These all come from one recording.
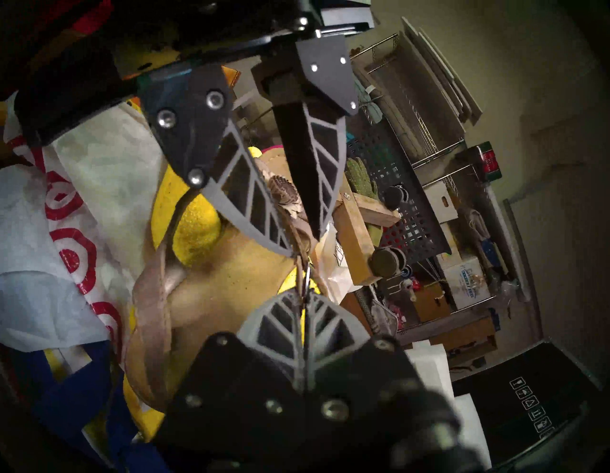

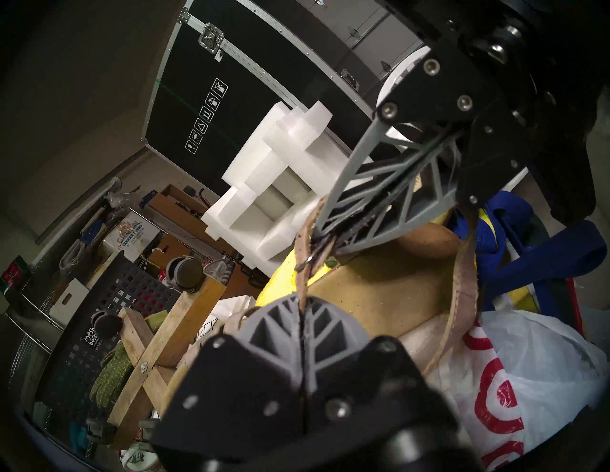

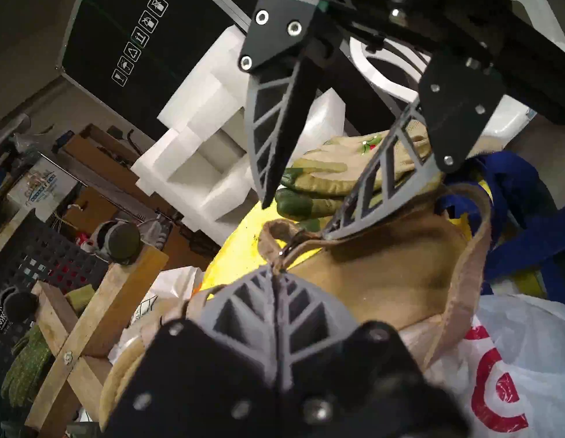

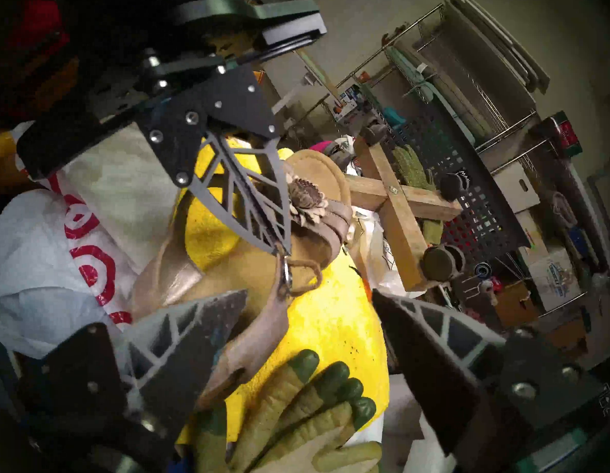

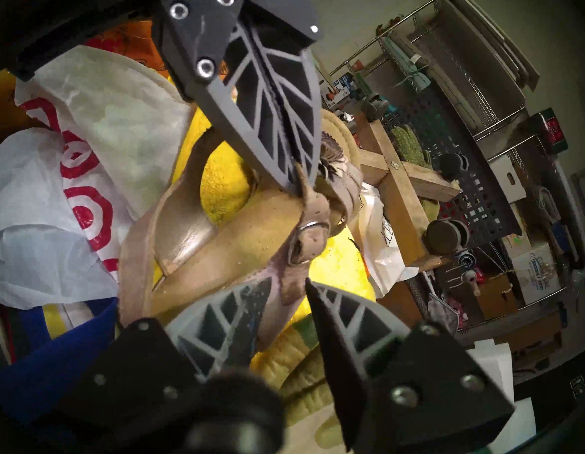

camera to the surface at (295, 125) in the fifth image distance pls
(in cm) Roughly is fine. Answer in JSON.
{"estimate_cm": 11}
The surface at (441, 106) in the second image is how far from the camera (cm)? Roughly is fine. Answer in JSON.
{"estimate_cm": 7}
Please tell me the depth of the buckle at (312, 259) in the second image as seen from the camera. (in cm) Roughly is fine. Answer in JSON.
{"estimate_cm": 11}
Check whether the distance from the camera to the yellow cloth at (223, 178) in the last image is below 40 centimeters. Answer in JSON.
{"estimate": true}
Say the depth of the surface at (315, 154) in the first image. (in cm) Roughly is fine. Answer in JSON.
{"estimate_cm": 11}
